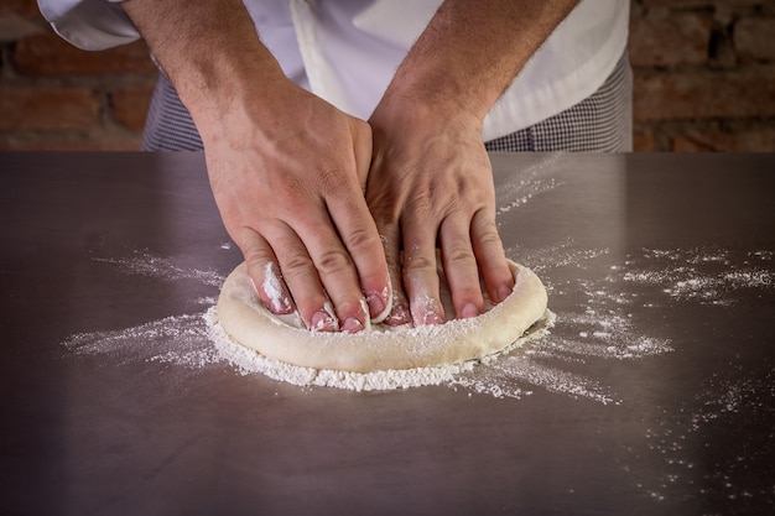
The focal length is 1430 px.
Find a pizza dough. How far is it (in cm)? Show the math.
Pixel: (379, 337)
Endpoints: (228, 332), (542, 314)
Size in the image = √((542 - 228)² + (332 - 314)²) = 315 px
Actual size ≈ 22.0 cm
Depth = focal length · actual size / size in the image = 1430 · 22.0 / 315 = 99.9 cm
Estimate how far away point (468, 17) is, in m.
1.283
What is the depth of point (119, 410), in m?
0.916
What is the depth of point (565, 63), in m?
1.429
